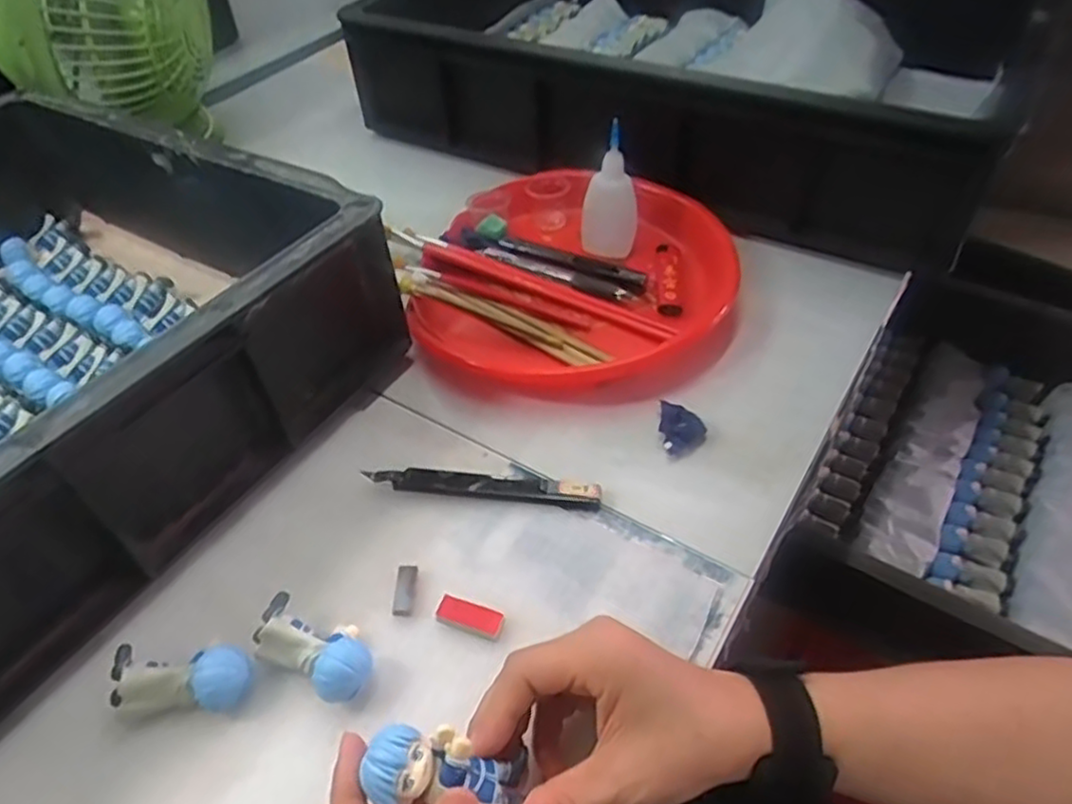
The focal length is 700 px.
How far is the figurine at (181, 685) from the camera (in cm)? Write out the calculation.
Edges: (111, 678), (253, 680)
Physical span ≈ 6.8 cm
Apparent span = √((253 − 111)² + (680 − 678)²) = 142 px
Depth = focal length × physical span ÷ apparent span = 700 × 6.8 ÷ 142 = 33.5 cm
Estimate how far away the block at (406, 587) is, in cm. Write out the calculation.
Edges: (409, 564), (401, 616)
Physical span ≈ 2.8 cm
Apparent span = √((409 − 401)² + (616 − 564)²) = 53 px
Depth = focal length × physical span ÷ apparent span = 700 × 2.8 ÷ 53 = 37.0 cm
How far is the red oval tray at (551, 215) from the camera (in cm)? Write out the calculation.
Edges: (407, 304), (737, 304)
Physical span ≈ 25.3 cm
Apparent span = 737 − 407 = 330 px
Depth = focal length × physical span ÷ apparent span = 700 × 25.3 ÷ 330 = 53.7 cm
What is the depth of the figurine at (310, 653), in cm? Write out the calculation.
Edges: (262, 613), (368, 683)
Physical span ≈ 6.2 cm
Apparent span = √((368 − 262)² + (683 − 613)²) = 127 px
Depth = focal length × physical span ÷ apparent span = 700 × 6.2 ÷ 127 = 34.2 cm
